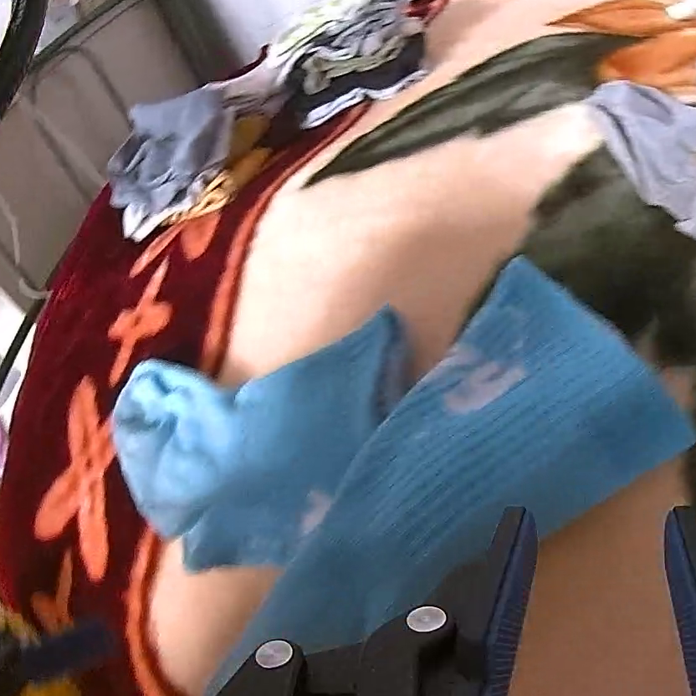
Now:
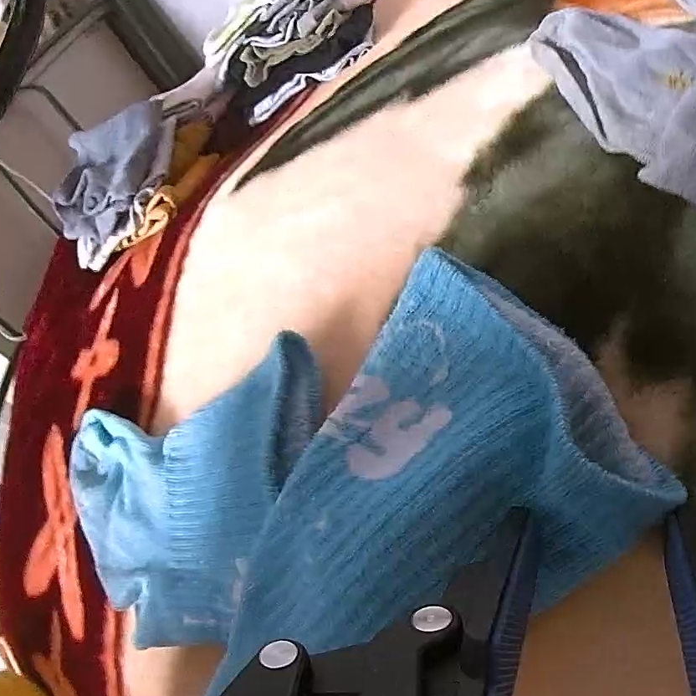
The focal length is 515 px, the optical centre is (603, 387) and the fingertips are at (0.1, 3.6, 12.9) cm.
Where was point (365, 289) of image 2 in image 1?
[447, 284]
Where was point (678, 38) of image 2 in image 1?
out of view
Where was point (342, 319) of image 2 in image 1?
[426, 305]
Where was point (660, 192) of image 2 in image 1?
[688, 238]
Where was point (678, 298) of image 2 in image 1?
[693, 311]
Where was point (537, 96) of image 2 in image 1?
[592, 151]
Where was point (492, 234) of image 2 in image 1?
[556, 255]
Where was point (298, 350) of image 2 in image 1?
[394, 322]
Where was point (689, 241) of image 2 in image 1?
out of view
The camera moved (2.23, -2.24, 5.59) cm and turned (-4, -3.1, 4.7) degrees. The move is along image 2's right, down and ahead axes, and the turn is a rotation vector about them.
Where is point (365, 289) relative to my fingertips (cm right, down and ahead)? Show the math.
In image 1: (447, 284)
Lens distortion: too large to triangulate
Depth: about 16.6 cm
Right of the camera: about -8.4 cm
Down from the camera: about -3.5 cm
Offset = (right, down, depth) - fingertips = (-8.4, -3.5, 16.6) - (0.1, 3.6, 12.9) = (-8.5, -7.1, 3.7) cm
Would the fingertips close on that exact spot? no
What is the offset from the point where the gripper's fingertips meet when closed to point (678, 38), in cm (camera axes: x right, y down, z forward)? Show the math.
In image 1: out of view, so can't triangulate
Depth: about 16.4 cm
Right of the camera: about 2.9 cm
Down from the camera: about -13.5 cm
Offset = (right, down, depth) - fingertips = (2.9, -13.5, 16.4) - (0.1, 3.6, 12.9) = (2.8, -17.1, 3.5) cm
Would the fingertips close on that exact spot? no
